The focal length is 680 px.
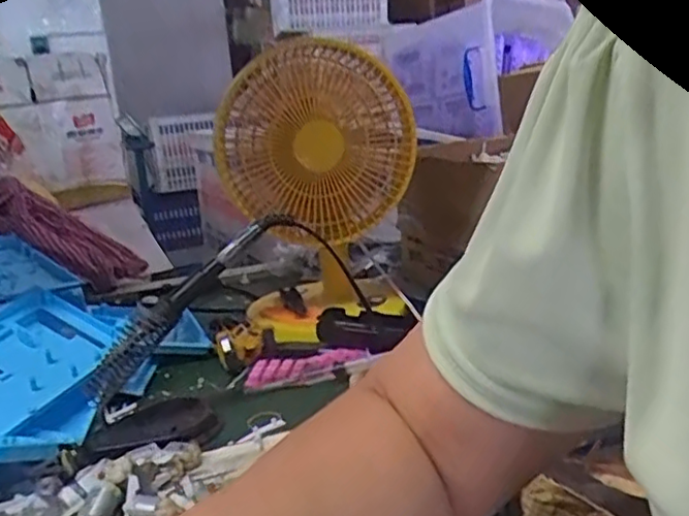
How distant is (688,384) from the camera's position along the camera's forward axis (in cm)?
23.0

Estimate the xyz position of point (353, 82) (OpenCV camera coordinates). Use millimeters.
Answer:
(10, -191, 735)

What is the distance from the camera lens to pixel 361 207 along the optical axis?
0.77 meters

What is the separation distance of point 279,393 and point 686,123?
0.48 metres

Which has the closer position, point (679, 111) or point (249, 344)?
point (679, 111)

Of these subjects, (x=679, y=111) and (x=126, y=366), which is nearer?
(x=679, y=111)

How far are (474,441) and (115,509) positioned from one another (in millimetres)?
251

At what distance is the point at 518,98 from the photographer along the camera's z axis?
1.78 meters

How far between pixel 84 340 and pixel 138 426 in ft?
0.42

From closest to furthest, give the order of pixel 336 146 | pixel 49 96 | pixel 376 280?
1. pixel 336 146
2. pixel 376 280
3. pixel 49 96

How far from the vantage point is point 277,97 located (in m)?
0.73

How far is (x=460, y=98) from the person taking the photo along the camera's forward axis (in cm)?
205.1

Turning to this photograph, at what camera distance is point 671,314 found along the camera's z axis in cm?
23.6

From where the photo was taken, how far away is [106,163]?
6.720 ft

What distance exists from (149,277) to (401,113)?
1.803 feet

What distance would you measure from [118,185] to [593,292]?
210.7cm

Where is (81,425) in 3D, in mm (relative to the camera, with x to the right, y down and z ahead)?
(-229, 146, 588)

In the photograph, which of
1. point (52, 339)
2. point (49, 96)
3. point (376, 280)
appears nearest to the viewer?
point (52, 339)

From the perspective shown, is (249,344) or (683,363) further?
(249,344)

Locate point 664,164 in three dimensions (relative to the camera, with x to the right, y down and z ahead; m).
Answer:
(0.112, -0.033, 0.236)

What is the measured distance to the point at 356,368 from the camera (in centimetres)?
66.1

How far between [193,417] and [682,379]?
45.2 centimetres

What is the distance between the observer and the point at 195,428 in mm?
580
